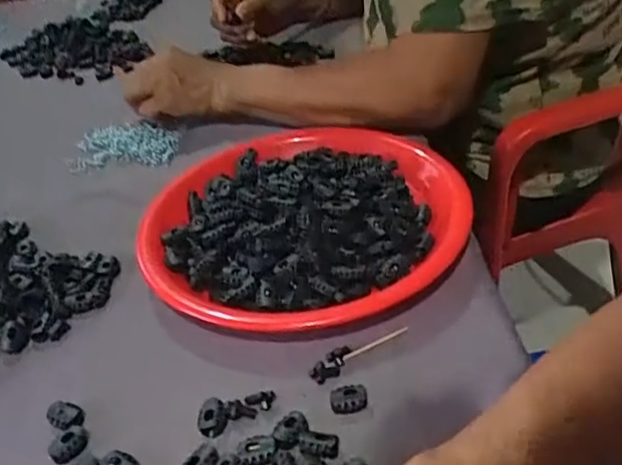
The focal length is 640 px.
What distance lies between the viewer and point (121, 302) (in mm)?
481

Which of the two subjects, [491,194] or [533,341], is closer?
[491,194]

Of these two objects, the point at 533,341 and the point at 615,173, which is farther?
the point at 533,341

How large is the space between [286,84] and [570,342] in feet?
1.291

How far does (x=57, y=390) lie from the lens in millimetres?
415

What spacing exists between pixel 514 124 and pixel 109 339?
42.9cm

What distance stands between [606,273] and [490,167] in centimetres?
55.3

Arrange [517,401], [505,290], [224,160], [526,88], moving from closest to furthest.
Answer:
[517,401] → [224,160] → [526,88] → [505,290]

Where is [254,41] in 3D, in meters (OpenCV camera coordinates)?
(-0.069, -0.231, 0.774)

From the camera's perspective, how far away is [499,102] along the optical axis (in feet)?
2.177

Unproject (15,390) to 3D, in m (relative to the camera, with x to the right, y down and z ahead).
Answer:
(-0.195, 0.104, 0.423)

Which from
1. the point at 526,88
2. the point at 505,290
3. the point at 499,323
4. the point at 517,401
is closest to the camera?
the point at 517,401

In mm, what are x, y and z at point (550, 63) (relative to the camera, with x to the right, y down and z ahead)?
(243, -172, 649)

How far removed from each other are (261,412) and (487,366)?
14.0cm

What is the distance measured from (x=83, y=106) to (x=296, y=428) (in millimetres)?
646

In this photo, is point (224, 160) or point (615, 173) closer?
point (224, 160)

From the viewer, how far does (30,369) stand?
0.438 m

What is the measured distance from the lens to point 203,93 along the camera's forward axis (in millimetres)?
667

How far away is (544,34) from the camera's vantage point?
615 millimetres

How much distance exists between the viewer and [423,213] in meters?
0.503

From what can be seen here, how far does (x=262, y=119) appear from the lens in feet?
2.179

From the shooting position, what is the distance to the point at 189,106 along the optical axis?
675 millimetres

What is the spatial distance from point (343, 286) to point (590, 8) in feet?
1.294
